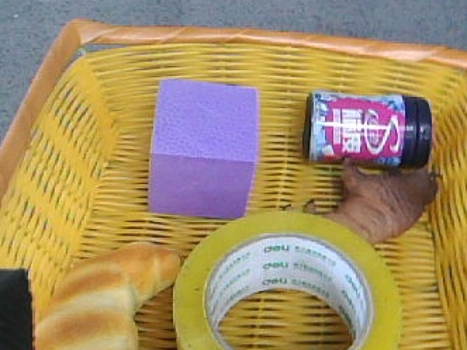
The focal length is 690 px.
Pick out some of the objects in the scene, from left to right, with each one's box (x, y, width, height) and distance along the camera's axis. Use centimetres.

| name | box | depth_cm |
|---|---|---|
| purple cube | [149, 79, 110, 140] | 38.9 |
| brown ginger root | [325, 160, 112, 85] | 40.8 |

